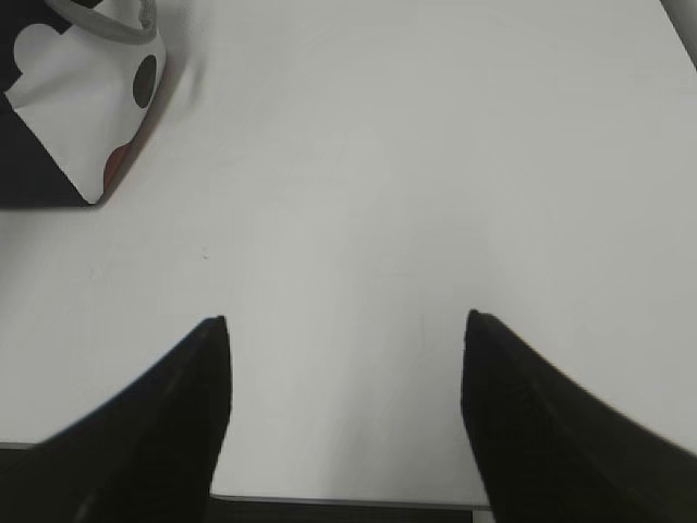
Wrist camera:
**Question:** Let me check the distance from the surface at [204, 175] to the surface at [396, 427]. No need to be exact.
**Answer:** 26 centimetres

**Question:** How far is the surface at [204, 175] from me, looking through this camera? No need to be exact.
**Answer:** 46 centimetres

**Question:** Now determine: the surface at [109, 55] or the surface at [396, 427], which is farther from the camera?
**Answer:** The surface at [109, 55]

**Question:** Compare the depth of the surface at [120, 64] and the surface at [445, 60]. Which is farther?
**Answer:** The surface at [445, 60]

